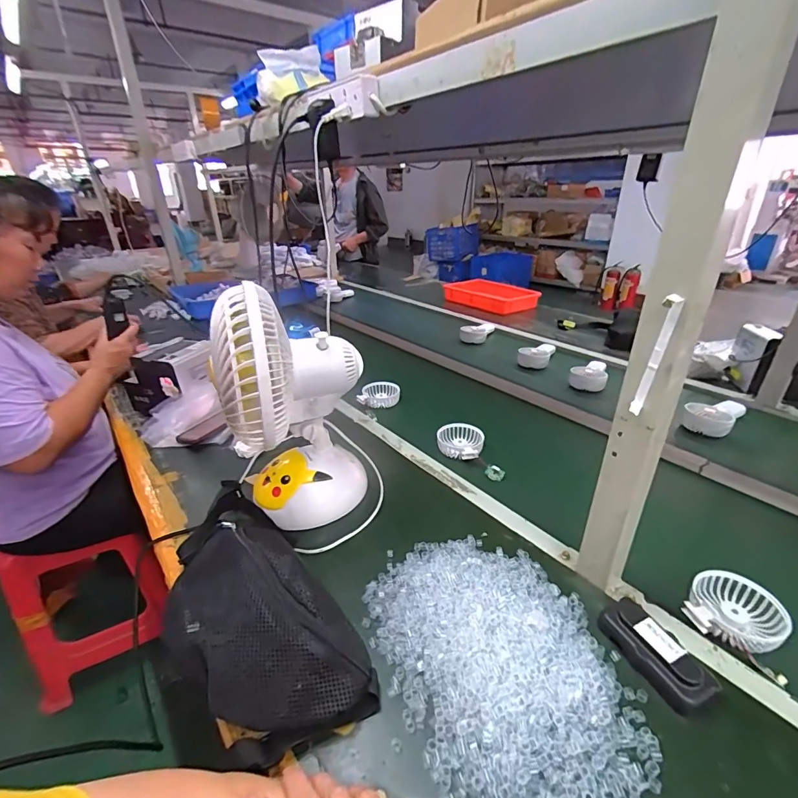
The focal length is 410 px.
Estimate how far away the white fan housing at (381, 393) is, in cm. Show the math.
Opposite edges: (356, 395), (400, 395)
Physical size ≈ 10.7 cm
Size in the image = 400 − 356 = 44 px
Distance from the camera = focal length × physical size / size in the image = 410 × 10.7 / 44 = 99.7 cm
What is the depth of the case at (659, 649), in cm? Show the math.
Opposite edges: (607, 606), (705, 704)
Physical size ≈ 14.1 cm
Size in the image = √((705 − 607)² + (704 − 606)²) = 139 px
Distance from the camera = focal length × physical size / size in the image = 410 × 14.1 / 139 = 41.6 cm
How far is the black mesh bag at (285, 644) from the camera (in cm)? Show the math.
Opposite edges: (223, 481), (369, 716)
Physical size ≈ 32.0 cm
Size in the image = √((369 − 223)² + (716 − 481)²) = 277 px
Distance from the camera = focal length × physical size / size in the image = 410 × 32.0 / 277 = 47.4 cm
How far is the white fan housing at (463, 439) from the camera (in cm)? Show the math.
Opposite edges: (436, 441), (484, 441)
Physical size ≈ 9.5 cm
Size in the image = 484 − 436 = 48 px
Distance from the camera = focal length × physical size / size in the image = 410 × 9.5 / 48 = 81.1 cm
